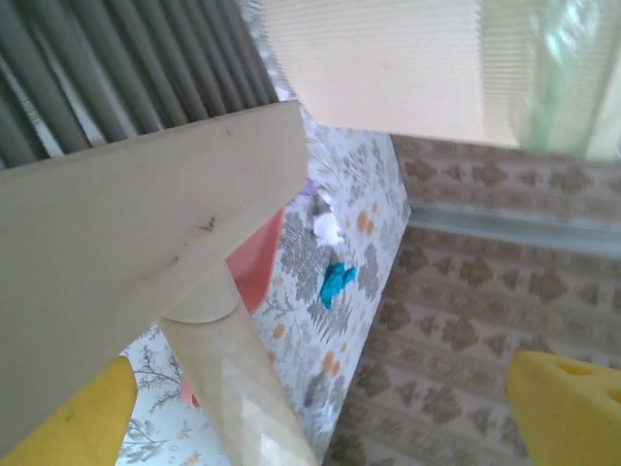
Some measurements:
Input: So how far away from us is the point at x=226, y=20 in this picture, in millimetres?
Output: 107mm
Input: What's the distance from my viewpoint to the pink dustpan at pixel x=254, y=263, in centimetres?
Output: 40.0cm
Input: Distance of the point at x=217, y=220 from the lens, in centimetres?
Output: 8.5cm
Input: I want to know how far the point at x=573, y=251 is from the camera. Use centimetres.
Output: 75.8cm
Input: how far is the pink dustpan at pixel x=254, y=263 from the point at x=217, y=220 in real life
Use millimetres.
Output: 320mm
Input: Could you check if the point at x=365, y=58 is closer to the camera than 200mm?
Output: no
